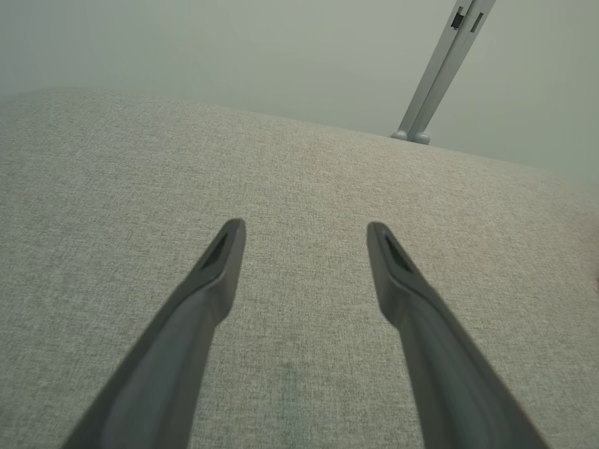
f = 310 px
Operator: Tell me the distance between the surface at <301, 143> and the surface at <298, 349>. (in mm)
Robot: Approx. 217 mm.
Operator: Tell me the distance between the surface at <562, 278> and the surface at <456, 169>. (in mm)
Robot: Approx. 149 mm.
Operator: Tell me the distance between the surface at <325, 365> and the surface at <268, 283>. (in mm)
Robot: Approx. 58 mm.
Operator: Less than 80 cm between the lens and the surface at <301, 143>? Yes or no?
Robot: Yes.
